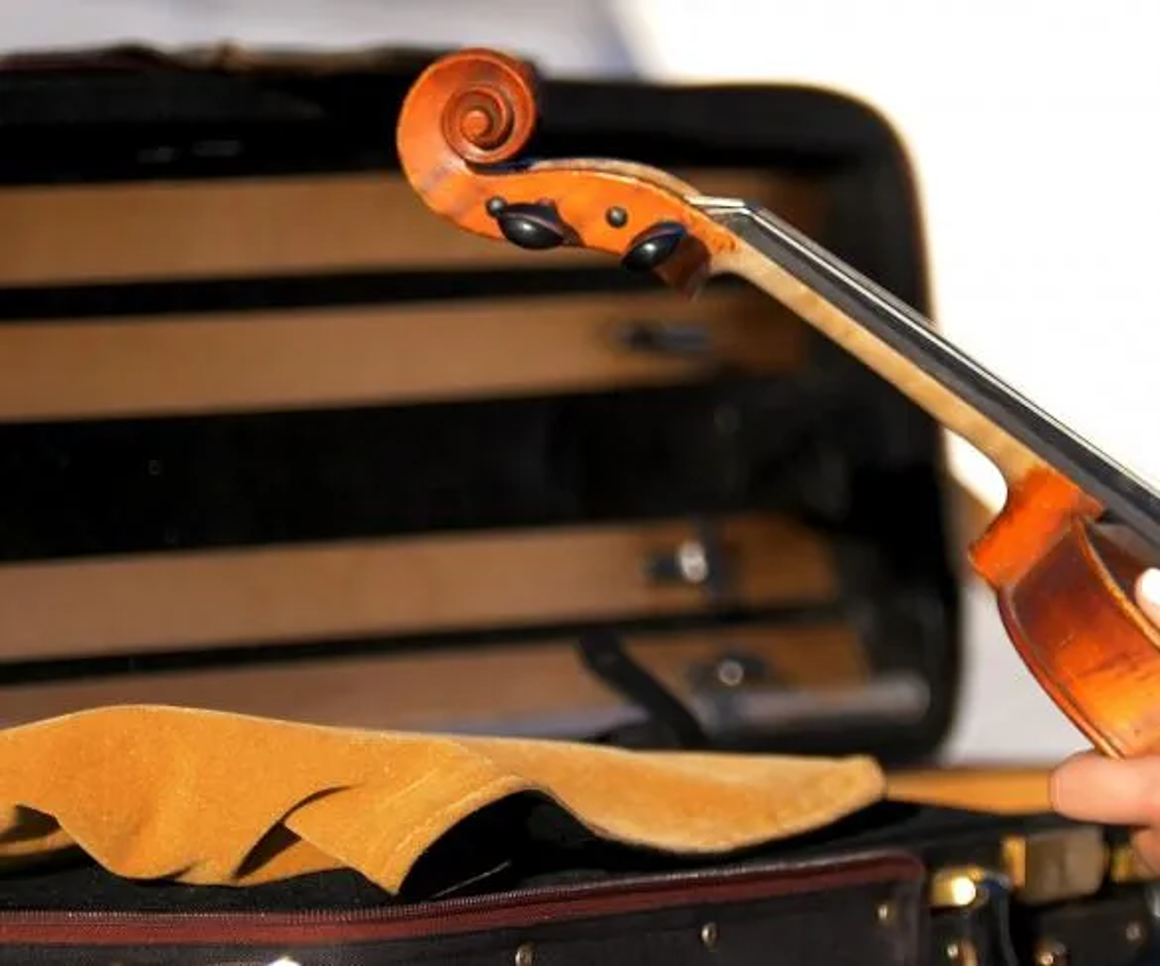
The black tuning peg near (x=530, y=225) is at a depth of 86.3 centimetres.
